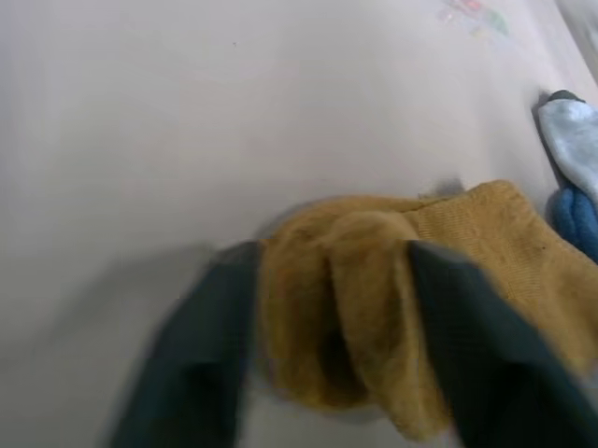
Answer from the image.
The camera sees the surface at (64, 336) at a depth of 87 mm.
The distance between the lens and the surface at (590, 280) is 179 mm.
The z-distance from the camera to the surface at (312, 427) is 96 mm.
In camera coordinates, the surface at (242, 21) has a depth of 162 mm.
